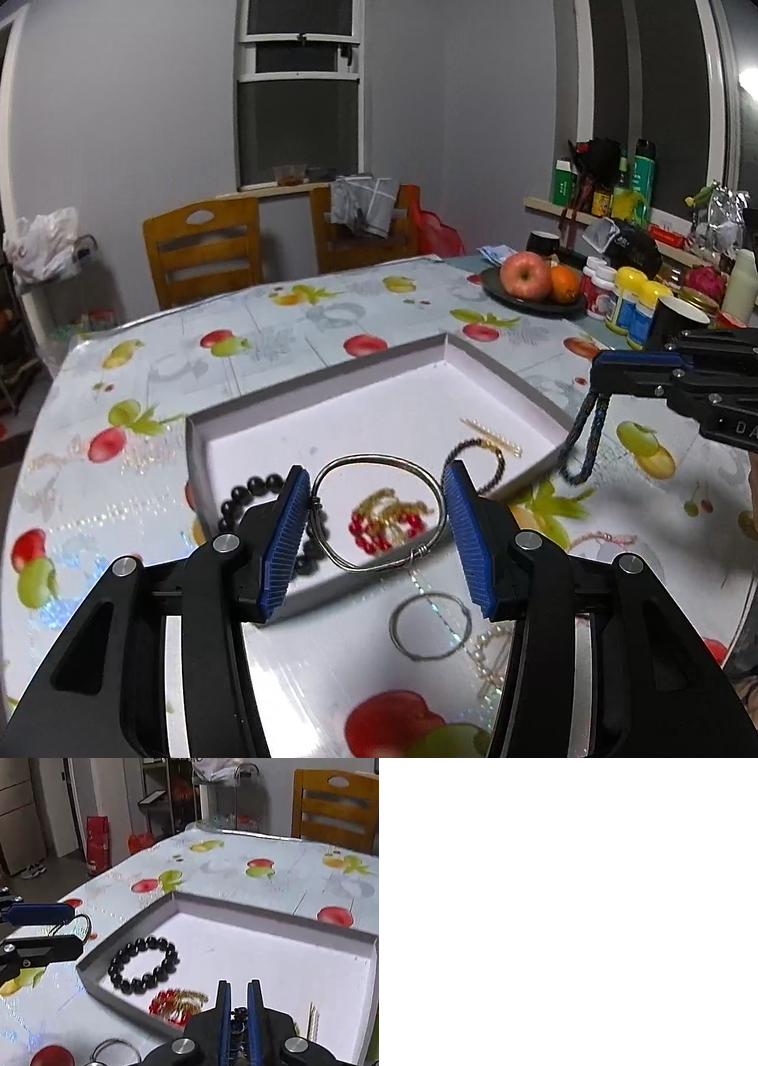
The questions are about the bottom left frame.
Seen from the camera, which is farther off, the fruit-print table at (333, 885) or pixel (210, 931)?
fruit-print table at (333, 885)
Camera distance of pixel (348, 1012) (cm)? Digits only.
23.9
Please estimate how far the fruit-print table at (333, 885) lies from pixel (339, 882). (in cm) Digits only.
1.6
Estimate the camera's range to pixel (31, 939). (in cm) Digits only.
15.9
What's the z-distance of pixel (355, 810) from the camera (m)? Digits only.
1.005
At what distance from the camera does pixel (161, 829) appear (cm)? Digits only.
283.2
